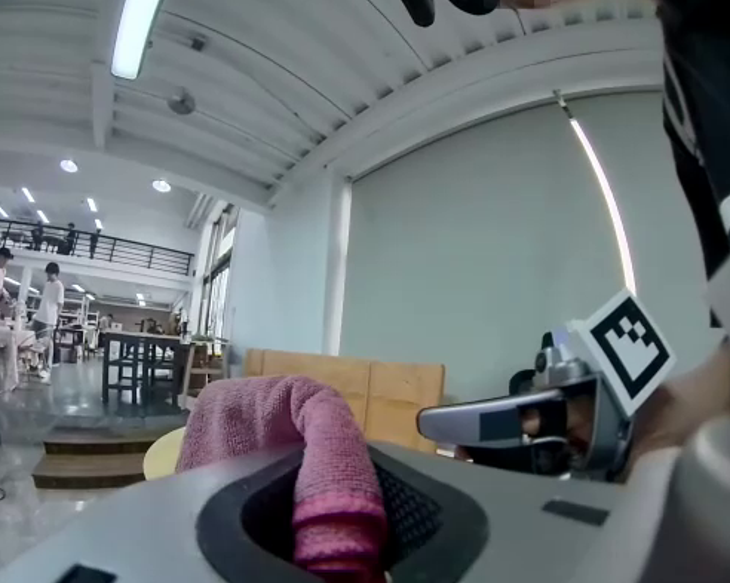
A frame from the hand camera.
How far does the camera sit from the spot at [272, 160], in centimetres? 216.2 centimetres
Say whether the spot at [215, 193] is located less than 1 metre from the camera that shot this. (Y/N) N
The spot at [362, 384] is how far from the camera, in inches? 47.6 inches
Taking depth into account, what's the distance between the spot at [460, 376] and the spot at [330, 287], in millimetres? 1092 millimetres
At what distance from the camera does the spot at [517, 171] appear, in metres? 1.203 metres
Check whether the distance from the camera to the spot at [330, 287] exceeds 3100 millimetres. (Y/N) N
